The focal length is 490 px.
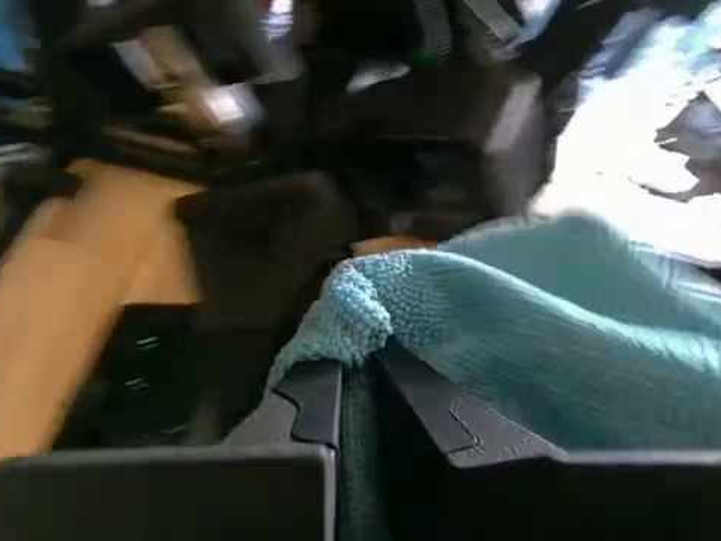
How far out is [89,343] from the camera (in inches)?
11.61

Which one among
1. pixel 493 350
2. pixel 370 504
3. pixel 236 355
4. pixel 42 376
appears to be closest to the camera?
pixel 370 504

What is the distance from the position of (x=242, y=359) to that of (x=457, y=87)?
109mm

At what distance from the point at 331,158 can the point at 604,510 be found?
0.139 m

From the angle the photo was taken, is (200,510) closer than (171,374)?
Yes

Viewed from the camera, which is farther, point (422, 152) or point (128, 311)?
point (128, 311)

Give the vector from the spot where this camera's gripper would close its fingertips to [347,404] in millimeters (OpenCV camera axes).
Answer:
(-3, 3, -31)

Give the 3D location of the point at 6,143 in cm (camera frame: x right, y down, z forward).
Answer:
(-29.2, -10.5, 37.4)

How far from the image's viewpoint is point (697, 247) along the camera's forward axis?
1.919 feet

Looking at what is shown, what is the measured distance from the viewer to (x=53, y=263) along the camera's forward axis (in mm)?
322

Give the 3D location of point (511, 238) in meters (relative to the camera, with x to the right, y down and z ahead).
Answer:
(0.039, -0.008, 0.131)

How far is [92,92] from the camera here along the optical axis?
0.132m

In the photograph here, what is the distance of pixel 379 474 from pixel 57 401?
0.260 m

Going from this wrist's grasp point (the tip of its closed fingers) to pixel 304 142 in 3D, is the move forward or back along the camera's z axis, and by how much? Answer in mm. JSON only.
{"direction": "forward", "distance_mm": 42}

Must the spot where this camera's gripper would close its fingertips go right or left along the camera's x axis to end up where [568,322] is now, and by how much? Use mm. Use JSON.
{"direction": "right", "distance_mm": 42}

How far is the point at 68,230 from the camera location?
34.3 centimetres

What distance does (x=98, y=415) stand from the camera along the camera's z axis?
27.0 cm

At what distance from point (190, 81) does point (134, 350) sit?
223mm

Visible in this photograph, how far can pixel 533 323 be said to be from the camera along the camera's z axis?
0.104 meters

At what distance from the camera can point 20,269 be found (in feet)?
1.018

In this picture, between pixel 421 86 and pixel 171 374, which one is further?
pixel 171 374

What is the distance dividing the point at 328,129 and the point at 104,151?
321mm

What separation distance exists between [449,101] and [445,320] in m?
0.086

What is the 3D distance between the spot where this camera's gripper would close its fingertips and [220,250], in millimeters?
62

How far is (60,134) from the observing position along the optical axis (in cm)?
37.8

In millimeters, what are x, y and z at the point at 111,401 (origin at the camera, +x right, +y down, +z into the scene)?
(-148, 79, 277)

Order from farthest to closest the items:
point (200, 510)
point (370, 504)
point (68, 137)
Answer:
point (68, 137) → point (370, 504) → point (200, 510)
